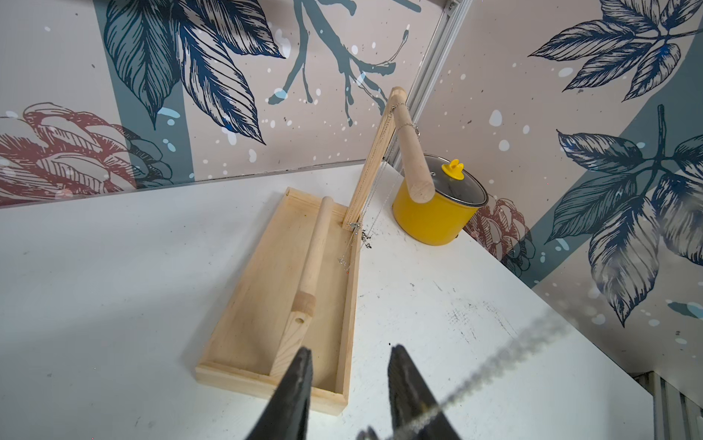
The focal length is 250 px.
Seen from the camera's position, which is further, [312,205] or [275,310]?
[312,205]

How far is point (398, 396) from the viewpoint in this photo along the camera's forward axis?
3.26 inches

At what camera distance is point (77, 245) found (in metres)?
0.312

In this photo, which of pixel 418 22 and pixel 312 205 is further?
pixel 418 22

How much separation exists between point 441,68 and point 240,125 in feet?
1.740

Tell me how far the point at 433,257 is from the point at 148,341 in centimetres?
46.2

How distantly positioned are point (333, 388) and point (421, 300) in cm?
20.3

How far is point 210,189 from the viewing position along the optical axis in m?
0.451

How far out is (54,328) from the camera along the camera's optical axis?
0.820 ft

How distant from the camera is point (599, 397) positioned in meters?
0.405

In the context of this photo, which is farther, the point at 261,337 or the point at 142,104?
the point at 142,104

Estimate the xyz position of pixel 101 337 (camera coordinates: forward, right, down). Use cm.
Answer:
(25.8, -25.6, 11.2)

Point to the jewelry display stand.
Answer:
(265, 266)

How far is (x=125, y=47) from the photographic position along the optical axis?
324 mm

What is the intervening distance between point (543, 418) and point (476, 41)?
0.685 m

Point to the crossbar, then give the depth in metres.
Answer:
[411, 150], 0.206 metres

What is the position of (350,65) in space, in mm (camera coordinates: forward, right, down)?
(550, -4, -321)

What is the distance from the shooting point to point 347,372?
0.275m

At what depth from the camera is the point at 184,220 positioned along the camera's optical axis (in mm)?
387
